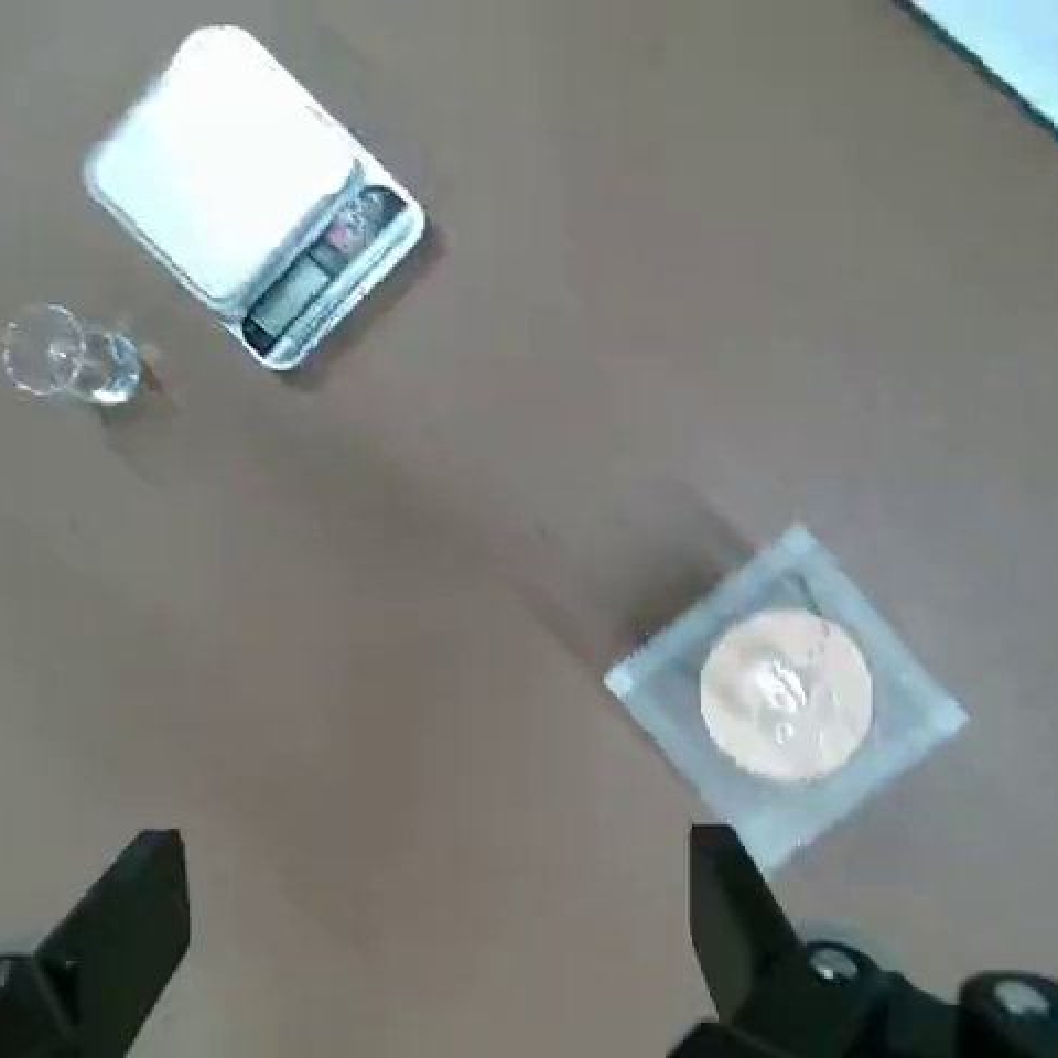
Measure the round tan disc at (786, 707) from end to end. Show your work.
True span: about 8.4 cm
Edge pixels: (786, 611), (786, 781)
Span in pixels = 781 - 611 = 170 px
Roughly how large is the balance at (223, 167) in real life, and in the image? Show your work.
True span: about 19.9 cm
Edge pixels: (147, 91), (358, 302)
Span in pixels = sqrt((358 - 147)^2 + (302 - 91)^2) = 298 px
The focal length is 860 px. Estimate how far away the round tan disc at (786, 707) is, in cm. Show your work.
Distance from the camera = focal length * true span / span in pixels = 860 * 8.4 / 170 = 42.5 cm
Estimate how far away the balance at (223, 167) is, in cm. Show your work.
Distance from the camera = focal length * true span / span in pixels = 860 * 19.9 / 298 = 57.4 cm
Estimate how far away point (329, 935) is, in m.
0.586
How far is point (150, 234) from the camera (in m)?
0.566
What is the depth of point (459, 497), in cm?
57.2
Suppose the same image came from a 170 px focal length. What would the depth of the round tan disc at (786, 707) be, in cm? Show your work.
Distance from the camera = focal length * true span / span in pixels = 170 * 8.4 / 170 = 8.4 cm
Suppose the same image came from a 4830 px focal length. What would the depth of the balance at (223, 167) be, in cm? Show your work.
Distance from the camera = focal length * true span / span in pixels = 4830 * 19.9 / 298 = 322.5 cm
